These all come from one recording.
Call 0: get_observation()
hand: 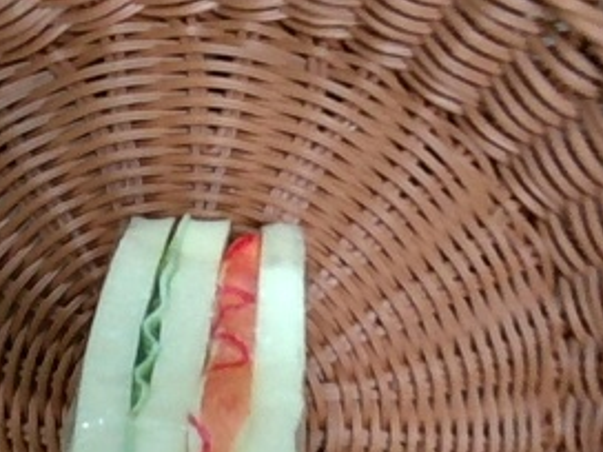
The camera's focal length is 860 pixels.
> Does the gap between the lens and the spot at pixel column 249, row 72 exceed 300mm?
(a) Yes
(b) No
(b) No
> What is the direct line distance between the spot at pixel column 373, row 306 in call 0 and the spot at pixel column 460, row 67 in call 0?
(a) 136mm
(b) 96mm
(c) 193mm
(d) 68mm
(d) 68mm
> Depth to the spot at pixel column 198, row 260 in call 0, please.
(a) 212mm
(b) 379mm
(a) 212mm
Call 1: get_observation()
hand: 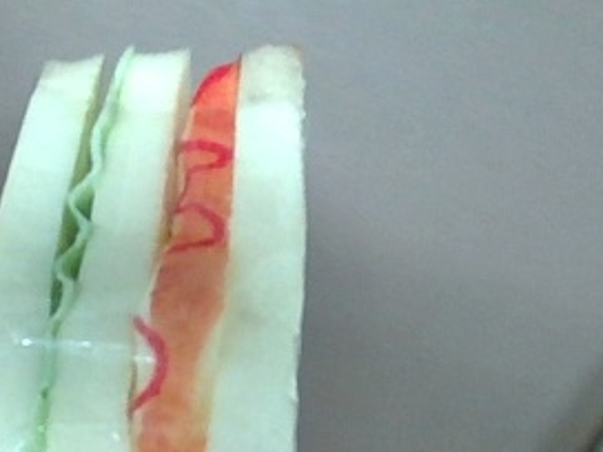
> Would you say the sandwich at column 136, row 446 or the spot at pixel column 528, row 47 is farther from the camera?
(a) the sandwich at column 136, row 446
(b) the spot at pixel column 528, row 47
(b) the spot at pixel column 528, row 47
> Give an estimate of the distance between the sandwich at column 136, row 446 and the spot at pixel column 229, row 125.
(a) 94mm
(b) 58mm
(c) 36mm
(b) 58mm
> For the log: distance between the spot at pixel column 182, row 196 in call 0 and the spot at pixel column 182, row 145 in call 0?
14mm
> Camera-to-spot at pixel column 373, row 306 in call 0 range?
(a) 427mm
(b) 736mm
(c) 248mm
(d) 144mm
(c) 248mm
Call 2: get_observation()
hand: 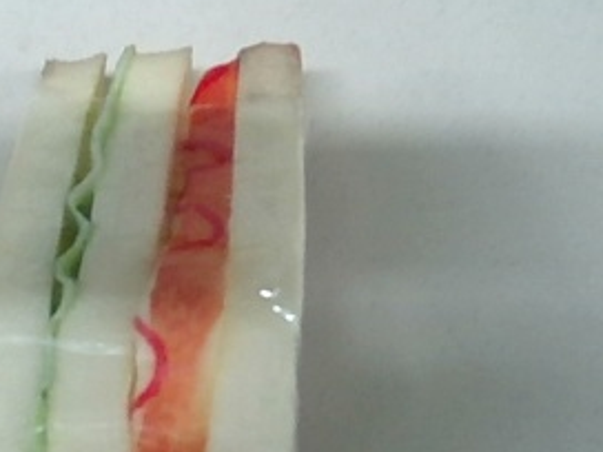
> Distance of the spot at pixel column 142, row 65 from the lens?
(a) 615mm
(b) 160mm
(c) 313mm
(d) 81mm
(b) 160mm
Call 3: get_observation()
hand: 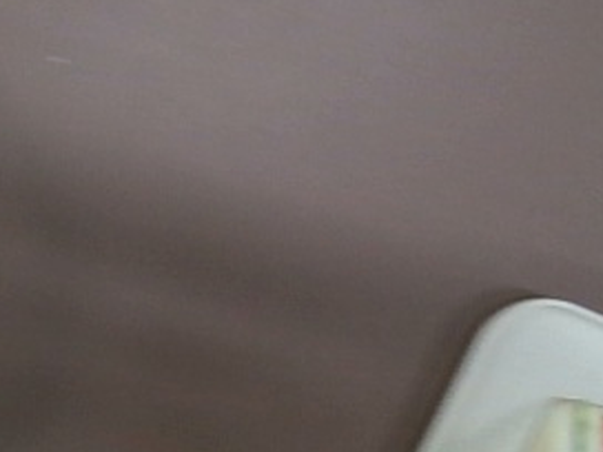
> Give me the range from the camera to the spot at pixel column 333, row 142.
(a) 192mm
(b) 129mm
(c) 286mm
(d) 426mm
(d) 426mm
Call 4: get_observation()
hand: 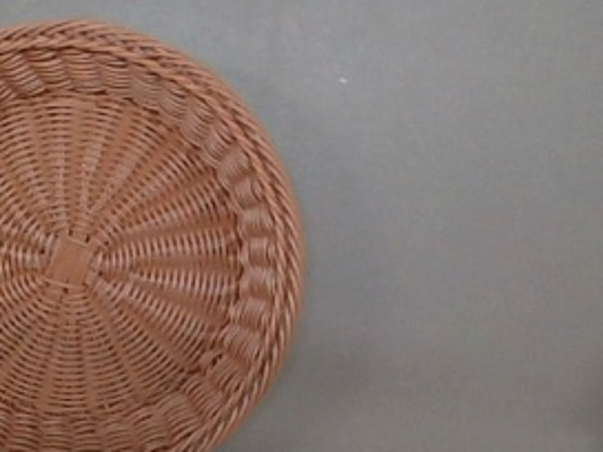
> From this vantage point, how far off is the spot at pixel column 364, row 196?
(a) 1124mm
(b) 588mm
(b) 588mm
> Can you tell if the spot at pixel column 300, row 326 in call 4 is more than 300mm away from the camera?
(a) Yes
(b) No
(a) Yes
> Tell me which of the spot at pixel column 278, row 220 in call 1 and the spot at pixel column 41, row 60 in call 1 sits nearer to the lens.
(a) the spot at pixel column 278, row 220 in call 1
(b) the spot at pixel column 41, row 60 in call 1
(a) the spot at pixel column 278, row 220 in call 1
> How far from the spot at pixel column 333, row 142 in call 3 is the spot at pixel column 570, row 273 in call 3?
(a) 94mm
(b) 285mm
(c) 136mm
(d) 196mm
(c) 136mm
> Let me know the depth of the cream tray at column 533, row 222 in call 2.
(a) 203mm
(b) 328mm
(a) 203mm
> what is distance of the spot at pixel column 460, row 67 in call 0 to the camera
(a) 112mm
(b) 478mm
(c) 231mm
(c) 231mm
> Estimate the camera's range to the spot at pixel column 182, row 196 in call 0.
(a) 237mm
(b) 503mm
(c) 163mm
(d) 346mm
(a) 237mm
